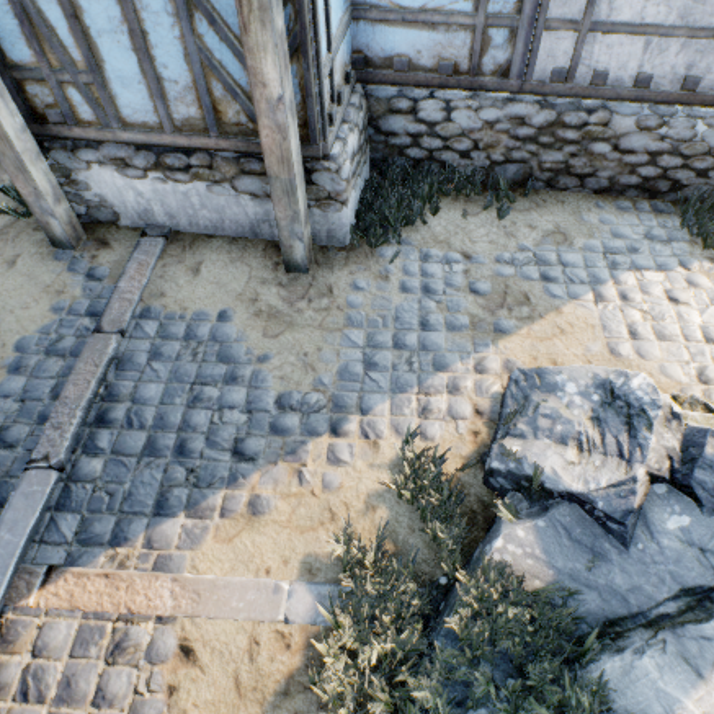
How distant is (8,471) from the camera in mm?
4230

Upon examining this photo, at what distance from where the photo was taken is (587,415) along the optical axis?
12.7ft

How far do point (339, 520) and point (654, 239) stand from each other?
15.4ft

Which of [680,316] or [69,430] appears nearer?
[69,430]

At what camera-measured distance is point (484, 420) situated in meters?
4.38

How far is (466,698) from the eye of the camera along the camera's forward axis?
2958mm

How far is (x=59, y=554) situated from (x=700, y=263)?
655 centimetres

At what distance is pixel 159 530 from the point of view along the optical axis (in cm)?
387

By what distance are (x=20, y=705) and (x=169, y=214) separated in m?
4.64

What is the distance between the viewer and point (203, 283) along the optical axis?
5.56 meters

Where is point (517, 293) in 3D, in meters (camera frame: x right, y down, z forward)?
(1.64, -0.63, 5.34)

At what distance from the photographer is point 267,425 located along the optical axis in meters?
4.42

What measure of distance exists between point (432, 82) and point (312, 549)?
16.5ft

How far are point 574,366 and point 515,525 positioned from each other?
1512 mm

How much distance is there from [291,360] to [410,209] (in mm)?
2522

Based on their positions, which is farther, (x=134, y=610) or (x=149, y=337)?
(x=149, y=337)

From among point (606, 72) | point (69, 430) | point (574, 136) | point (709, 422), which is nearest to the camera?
point (709, 422)

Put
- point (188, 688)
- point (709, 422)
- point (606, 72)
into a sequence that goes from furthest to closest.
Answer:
point (606, 72), point (709, 422), point (188, 688)

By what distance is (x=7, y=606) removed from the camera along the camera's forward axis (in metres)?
3.55

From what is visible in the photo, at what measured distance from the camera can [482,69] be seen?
5.78 meters

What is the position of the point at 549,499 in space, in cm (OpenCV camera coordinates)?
(135, 100, 353)

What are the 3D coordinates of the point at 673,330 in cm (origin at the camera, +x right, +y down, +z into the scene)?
(306, -24, 495)

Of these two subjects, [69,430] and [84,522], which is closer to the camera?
[84,522]
